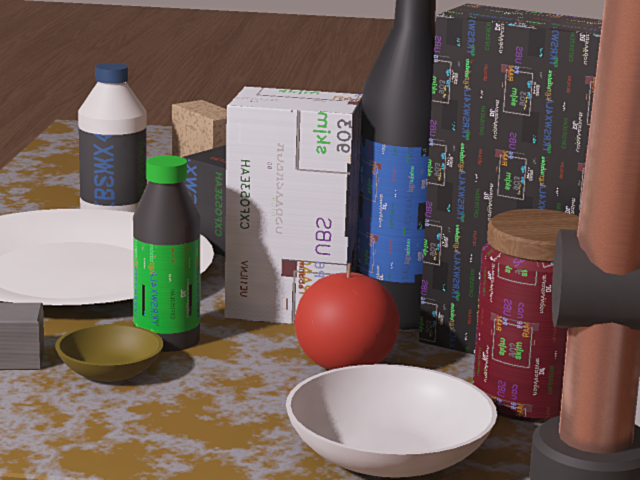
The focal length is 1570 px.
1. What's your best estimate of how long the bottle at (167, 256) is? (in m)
0.148 m
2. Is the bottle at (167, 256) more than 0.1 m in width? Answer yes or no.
no
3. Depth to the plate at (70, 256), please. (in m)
1.377 m
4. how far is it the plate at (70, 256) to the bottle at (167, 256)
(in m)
0.233 m
